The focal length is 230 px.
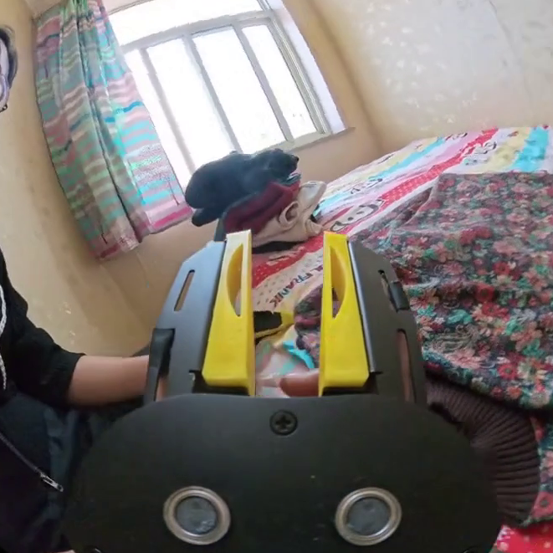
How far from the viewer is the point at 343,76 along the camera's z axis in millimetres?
1521

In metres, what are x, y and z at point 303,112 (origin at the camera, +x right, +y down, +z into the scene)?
(0.238, -1.447, 1.753)

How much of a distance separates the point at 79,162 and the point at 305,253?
134.5cm

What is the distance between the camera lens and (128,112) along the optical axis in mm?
1031

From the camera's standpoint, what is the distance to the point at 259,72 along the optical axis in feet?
4.886

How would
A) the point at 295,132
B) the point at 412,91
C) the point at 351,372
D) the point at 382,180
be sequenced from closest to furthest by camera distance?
the point at 351,372 < the point at 382,180 < the point at 412,91 < the point at 295,132

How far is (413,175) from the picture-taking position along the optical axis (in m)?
0.790

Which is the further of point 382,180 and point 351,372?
point 382,180

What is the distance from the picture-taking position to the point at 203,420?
0.049 meters

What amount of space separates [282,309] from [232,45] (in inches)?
87.48

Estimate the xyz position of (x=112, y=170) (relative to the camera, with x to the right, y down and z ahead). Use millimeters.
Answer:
(-926, -559, 1035)

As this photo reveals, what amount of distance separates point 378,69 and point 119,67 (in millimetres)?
1925

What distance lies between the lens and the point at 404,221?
0.448m

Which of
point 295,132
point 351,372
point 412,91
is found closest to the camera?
point 351,372

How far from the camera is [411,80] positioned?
3.732 feet

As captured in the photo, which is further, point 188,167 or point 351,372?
point 188,167

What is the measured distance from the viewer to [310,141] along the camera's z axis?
1.620 m

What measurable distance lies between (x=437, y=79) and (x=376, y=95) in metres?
0.595

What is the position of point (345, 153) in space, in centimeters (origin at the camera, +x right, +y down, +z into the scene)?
(58.2, -100.9, 172.4)

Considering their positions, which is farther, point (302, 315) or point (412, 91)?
point (412, 91)

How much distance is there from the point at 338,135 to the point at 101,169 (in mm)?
1734

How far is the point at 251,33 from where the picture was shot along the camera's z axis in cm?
135.4

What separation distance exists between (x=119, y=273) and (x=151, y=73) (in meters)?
1.530
